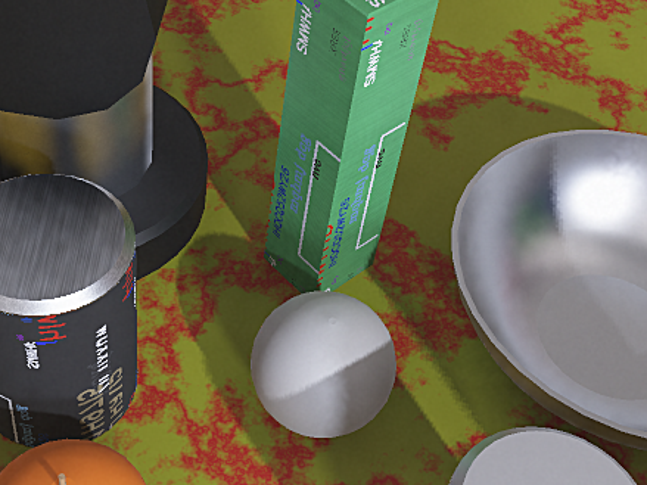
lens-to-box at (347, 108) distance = 17.8in
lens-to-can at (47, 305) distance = 15.9in
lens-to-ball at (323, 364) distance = 18.1in
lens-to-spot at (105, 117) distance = 19.4in
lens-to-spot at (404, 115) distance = 19.3in
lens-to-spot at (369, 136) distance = 18.8in
